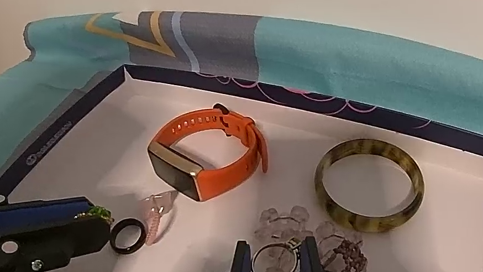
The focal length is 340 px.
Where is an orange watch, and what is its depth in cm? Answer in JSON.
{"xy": [198, 182], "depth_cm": 17.5}
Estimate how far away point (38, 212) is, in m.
0.123
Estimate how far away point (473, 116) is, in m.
0.216
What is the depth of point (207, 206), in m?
0.186
